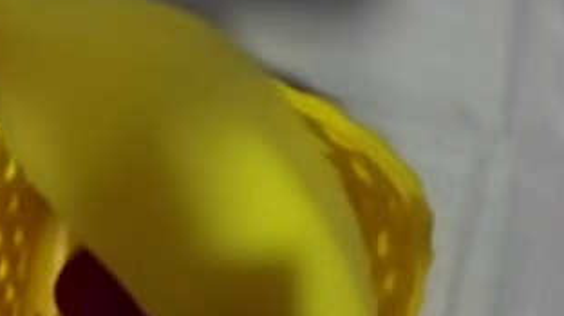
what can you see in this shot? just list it big smooth yellow object, yellow basket with holes, dark red thing, pale grey surface
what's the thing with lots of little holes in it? it looks like a yellow plastic basket.
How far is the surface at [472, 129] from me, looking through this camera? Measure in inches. 14.4 in
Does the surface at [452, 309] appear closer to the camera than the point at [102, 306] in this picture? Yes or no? no
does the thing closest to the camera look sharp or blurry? blurry
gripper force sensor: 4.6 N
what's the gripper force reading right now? 4.6 N
